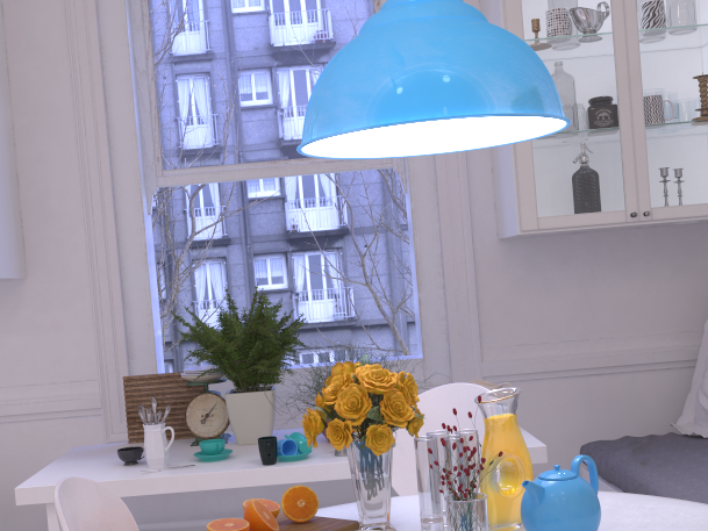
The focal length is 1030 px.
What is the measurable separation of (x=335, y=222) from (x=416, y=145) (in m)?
4.82

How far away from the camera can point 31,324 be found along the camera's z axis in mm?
3870

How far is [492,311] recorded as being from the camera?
3938 millimetres

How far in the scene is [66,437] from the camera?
3868 millimetres

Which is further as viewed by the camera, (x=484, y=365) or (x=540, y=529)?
(x=484, y=365)

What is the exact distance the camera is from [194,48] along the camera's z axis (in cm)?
406

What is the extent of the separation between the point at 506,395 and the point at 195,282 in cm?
538

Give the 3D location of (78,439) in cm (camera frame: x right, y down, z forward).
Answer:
(-105, 67, 387)

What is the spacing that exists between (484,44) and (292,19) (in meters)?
2.22

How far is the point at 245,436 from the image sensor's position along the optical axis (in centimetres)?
333

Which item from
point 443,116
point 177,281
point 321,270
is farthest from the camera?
point 321,270

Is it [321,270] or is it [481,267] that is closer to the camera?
[481,267]

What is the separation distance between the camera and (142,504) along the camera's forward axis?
3878 millimetres

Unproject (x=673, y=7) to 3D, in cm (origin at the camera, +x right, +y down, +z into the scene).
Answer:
(107, -87, 358)

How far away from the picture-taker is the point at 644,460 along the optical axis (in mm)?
3254

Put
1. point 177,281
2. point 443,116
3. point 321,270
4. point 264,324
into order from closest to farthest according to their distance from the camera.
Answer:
point 443,116 < point 264,324 < point 177,281 < point 321,270

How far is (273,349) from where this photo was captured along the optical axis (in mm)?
3334

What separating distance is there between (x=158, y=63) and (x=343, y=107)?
225 centimetres

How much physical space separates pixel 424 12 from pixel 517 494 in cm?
95

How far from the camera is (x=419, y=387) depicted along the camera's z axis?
394 cm

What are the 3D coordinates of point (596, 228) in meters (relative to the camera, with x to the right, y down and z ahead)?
(0.83, -0.13, 3.57)

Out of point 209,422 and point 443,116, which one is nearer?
point 443,116

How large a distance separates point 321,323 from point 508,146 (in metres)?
3.81
